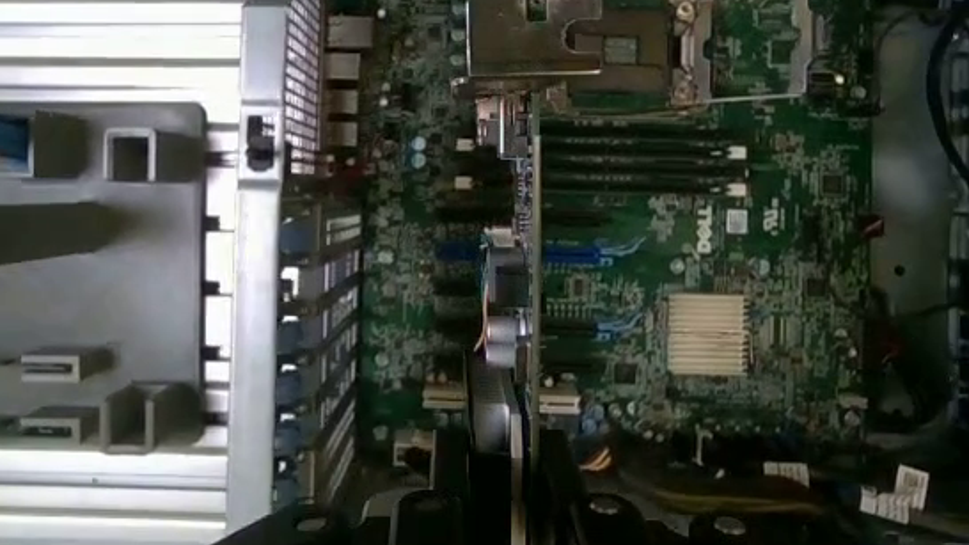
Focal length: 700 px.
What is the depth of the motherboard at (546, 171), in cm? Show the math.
Physical span ≈ 29.0 cm
Endpoints: (359, 176), (870, 164)
Span in pixels = √((870 - 359)² + (176 - 164)²) = 511 px
Depth = focal length × physical span / span in pixels = 700 × 29.0 / 511 = 39.7 cm
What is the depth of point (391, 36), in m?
0.402
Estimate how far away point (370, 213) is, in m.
0.402
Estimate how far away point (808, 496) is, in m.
0.327
